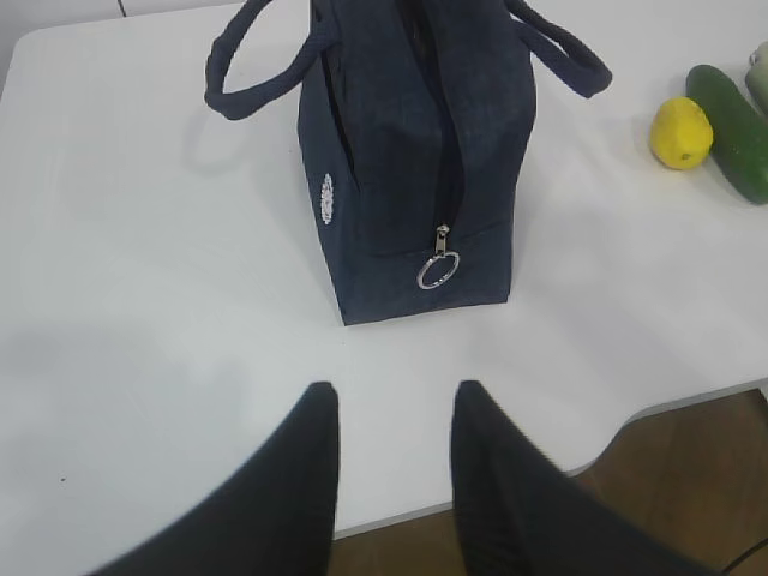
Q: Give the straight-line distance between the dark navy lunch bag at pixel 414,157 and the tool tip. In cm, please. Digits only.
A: 20.7
